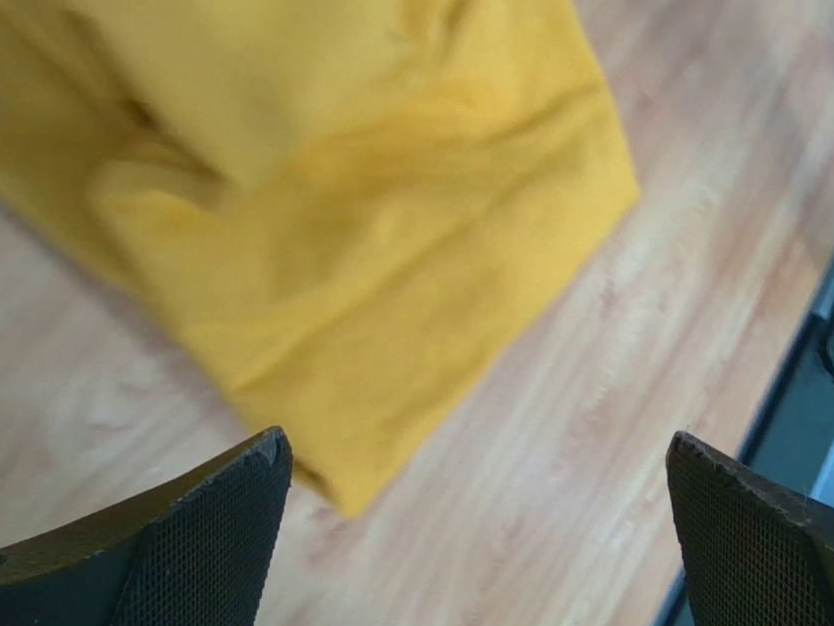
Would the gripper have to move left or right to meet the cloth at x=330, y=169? Left.
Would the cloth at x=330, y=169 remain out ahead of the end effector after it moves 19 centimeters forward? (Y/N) N.
